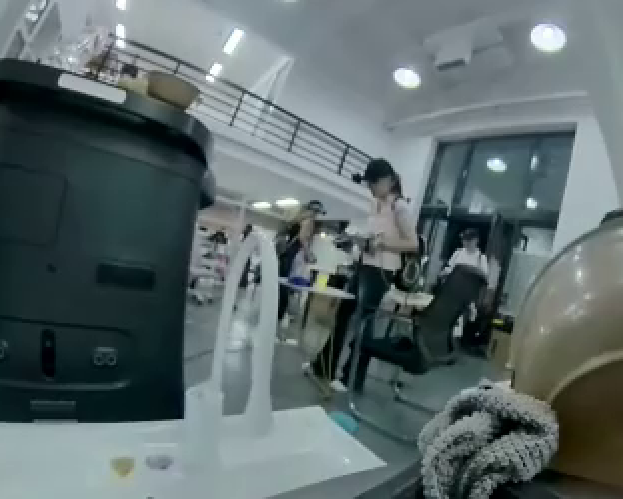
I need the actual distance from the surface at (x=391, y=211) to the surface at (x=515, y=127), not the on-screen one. ~4.32m.
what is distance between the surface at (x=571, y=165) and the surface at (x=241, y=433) ~5.15m.
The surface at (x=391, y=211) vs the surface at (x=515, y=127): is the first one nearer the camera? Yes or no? Yes.
